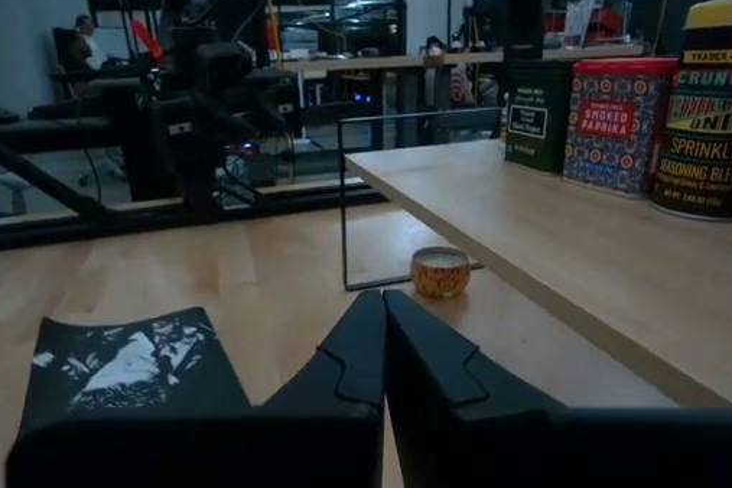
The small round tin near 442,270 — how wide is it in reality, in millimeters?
roughly 58 millimeters
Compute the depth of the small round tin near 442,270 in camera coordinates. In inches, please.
roughly 18.6 inches
